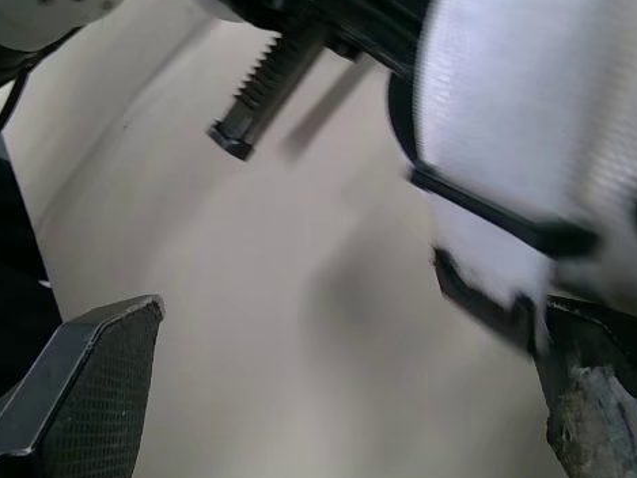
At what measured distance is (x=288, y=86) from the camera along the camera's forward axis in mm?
156

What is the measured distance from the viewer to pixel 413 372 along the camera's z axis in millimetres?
131

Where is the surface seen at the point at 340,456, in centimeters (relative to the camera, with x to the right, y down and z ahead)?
(0.6, 5.6, 13.4)

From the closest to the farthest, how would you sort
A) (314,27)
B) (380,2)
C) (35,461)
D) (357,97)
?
(35,461), (380,2), (314,27), (357,97)

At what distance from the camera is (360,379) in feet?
0.456

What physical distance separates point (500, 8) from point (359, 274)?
93mm

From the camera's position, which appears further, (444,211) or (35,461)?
(444,211)

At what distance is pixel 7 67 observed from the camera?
0.214 meters

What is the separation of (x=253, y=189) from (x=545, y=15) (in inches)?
5.51

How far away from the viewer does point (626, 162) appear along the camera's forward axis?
0.209ft

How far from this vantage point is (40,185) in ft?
1.030

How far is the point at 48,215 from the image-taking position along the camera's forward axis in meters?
0.293

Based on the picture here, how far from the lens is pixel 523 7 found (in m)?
0.068

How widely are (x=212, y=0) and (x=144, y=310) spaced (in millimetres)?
93

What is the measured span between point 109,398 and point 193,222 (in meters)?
0.141

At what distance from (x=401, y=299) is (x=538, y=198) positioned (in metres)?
0.072

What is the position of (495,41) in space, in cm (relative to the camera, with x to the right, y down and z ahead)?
(2.3, -2.6, 7.2)

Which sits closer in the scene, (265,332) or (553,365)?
(553,365)

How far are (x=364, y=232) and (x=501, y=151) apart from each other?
0.278ft

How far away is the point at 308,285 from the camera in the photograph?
0.534ft

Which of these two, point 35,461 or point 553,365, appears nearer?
point 35,461

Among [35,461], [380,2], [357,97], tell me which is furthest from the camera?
[357,97]

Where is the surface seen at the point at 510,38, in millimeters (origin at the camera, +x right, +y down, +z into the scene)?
(24, -26, 70)
